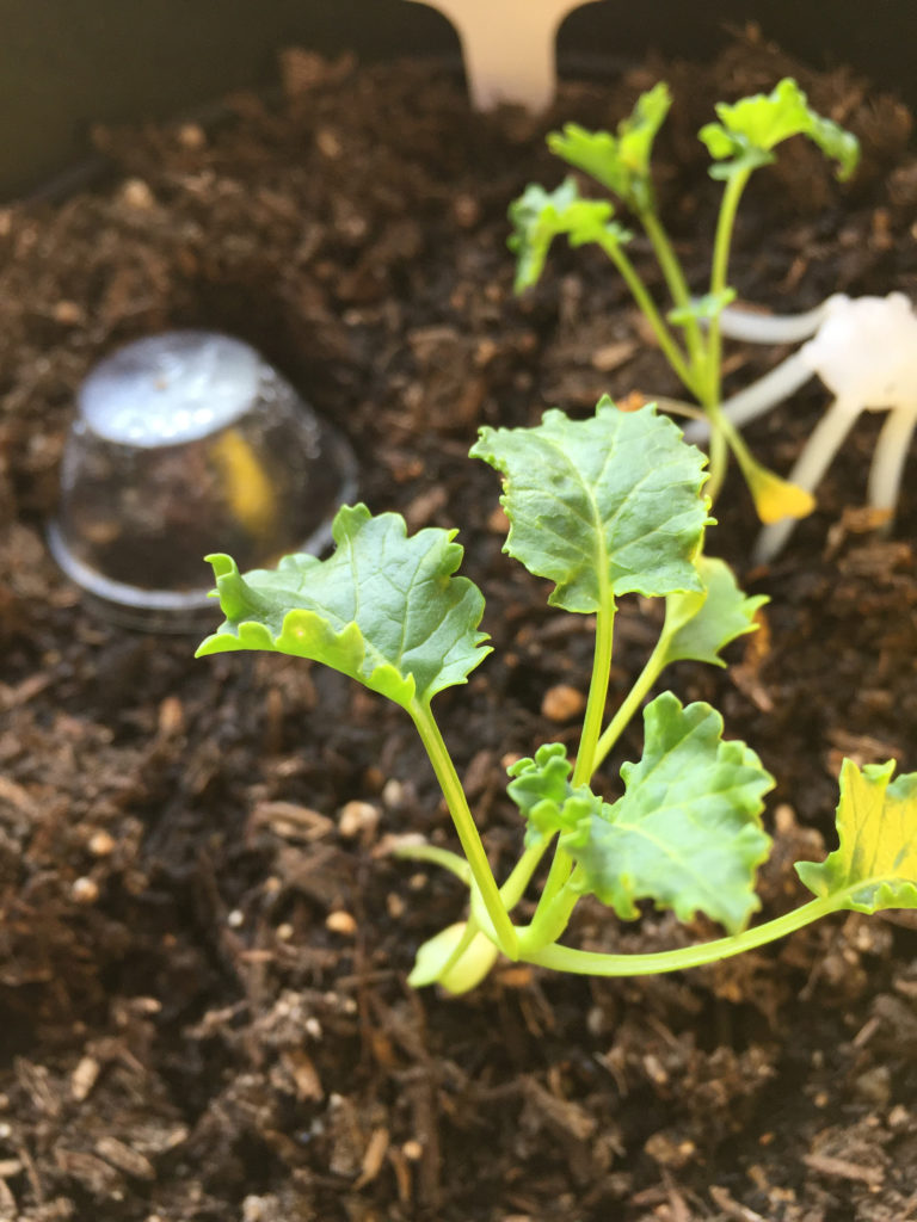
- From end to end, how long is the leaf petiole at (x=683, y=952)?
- 34 mm
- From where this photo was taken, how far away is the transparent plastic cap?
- 270 mm
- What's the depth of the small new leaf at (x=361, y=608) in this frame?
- 188 mm
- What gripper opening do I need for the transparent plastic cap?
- 45 mm
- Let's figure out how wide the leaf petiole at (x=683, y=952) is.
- 2 mm
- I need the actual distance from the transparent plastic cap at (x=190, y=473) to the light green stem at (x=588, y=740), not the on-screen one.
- 101 mm
